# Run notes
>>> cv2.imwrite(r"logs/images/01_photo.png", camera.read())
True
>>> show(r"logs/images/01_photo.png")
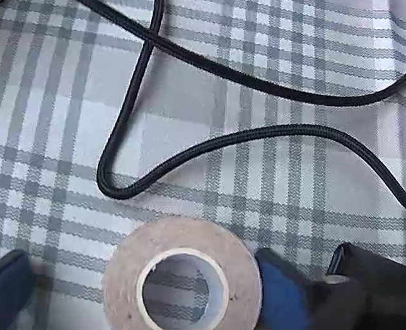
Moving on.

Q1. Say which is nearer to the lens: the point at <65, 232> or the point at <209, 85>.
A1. the point at <65, 232>

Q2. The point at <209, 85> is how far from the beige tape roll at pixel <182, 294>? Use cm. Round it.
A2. 8 cm

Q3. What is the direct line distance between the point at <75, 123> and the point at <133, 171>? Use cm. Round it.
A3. 3 cm

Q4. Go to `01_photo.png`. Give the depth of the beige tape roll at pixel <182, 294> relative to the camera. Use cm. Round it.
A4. 16 cm

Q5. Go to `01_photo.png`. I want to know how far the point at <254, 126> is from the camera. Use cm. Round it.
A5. 18 cm

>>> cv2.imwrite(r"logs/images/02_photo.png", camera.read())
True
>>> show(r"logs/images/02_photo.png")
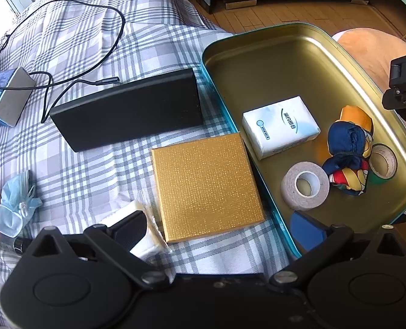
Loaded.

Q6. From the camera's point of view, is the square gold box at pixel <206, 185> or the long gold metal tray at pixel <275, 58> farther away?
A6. the long gold metal tray

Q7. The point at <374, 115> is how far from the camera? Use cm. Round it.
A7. 24 cm

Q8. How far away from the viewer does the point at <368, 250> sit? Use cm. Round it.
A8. 6 cm

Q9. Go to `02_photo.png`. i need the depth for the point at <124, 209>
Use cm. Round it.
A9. 20 cm

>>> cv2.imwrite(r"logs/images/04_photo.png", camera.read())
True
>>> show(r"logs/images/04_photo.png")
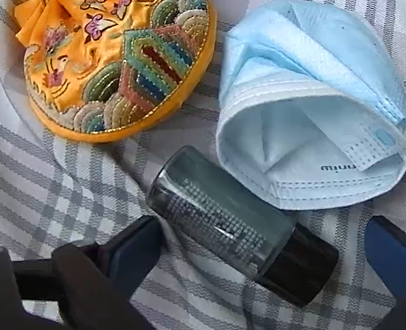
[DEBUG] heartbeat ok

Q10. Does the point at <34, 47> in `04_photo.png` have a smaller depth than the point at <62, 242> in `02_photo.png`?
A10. no

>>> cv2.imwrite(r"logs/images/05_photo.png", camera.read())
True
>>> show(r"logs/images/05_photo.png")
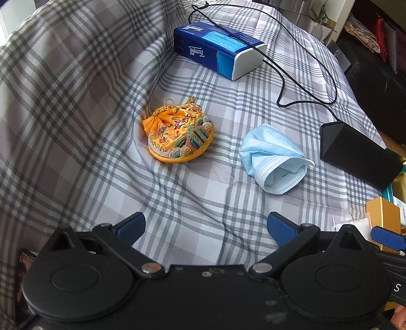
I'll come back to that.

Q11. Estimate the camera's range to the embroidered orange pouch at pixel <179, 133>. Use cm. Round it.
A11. 20 cm

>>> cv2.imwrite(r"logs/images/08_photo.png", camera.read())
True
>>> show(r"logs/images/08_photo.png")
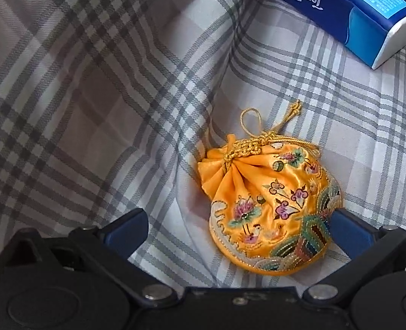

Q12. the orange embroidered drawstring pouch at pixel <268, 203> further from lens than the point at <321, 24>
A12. no

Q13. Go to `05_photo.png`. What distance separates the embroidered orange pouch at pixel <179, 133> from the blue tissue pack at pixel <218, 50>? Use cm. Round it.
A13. 18 cm

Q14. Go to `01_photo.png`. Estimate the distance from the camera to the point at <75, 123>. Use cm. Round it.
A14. 17 cm

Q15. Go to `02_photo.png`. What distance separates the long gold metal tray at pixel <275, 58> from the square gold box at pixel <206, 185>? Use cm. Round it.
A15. 23 cm

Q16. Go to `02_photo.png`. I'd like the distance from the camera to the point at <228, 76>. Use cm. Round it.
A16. 29 cm

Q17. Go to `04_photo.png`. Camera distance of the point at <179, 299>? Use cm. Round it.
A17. 15 cm

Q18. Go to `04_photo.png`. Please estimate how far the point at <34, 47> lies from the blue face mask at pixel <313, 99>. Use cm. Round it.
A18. 11 cm

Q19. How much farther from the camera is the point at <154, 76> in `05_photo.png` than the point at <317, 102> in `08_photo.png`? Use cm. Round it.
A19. 4 cm

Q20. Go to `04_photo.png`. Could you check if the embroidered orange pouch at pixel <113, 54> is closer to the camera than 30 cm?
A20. yes

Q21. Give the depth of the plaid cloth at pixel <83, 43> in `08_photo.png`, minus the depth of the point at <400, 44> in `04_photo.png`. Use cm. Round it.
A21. -5 cm

